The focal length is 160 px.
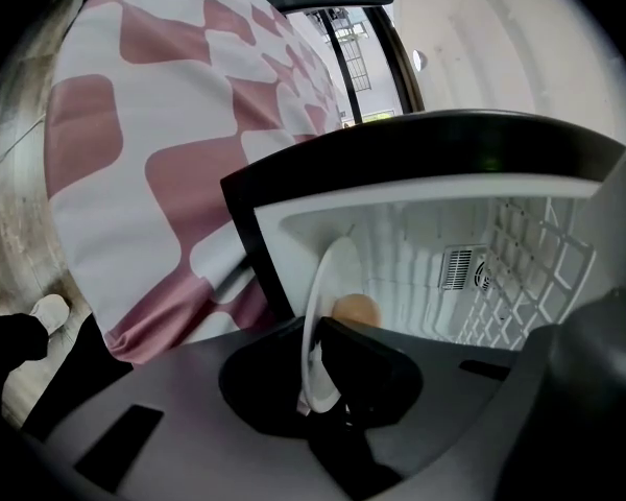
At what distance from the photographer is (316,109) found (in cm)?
24.1

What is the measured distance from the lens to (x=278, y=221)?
0.08m

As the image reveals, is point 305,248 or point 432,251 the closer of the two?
point 305,248

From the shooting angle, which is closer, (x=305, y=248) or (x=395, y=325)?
(x=305, y=248)

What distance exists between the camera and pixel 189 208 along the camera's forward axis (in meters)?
0.08

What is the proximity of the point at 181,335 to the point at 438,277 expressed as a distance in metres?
0.36

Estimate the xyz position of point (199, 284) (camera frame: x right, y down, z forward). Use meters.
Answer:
(-0.070, 0.021, 0.085)

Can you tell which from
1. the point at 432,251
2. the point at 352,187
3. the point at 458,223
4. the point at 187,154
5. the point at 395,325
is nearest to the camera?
the point at 352,187

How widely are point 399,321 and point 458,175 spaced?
38.5 cm

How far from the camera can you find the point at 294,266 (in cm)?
10.9

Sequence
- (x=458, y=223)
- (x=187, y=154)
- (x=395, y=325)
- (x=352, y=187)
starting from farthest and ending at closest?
(x=395, y=325) > (x=458, y=223) > (x=187, y=154) > (x=352, y=187)

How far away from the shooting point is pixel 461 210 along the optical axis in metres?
0.18

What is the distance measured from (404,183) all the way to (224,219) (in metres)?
0.12

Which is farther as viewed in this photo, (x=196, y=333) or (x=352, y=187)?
(x=196, y=333)

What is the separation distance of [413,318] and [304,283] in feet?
1.10

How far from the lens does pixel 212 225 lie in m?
0.10

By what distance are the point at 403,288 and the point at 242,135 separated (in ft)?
1.15

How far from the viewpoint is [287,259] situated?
106mm

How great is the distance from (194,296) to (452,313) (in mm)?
427

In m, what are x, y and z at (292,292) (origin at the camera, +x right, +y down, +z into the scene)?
(-0.015, 0.031, 0.112)

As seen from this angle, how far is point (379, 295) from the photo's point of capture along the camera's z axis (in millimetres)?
319

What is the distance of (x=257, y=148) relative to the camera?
0.433ft

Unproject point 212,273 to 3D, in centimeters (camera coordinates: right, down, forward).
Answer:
(-6.5, 1.6, 9.2)
